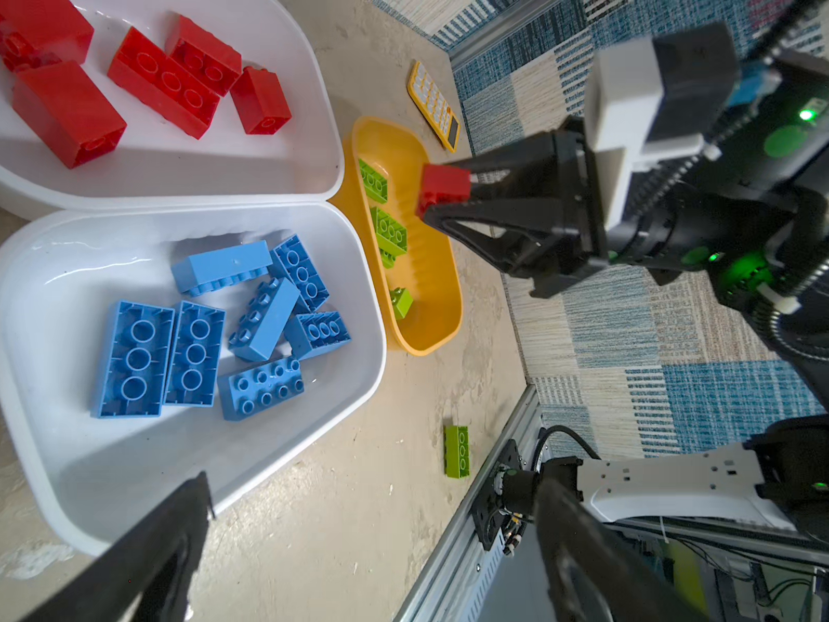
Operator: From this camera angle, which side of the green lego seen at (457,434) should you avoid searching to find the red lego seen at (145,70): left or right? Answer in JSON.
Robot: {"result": "right"}
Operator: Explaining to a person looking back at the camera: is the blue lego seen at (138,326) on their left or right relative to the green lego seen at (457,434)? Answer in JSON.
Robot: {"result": "right"}
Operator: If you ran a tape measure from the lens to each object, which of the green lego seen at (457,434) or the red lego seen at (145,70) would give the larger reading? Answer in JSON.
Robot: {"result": "the green lego"}
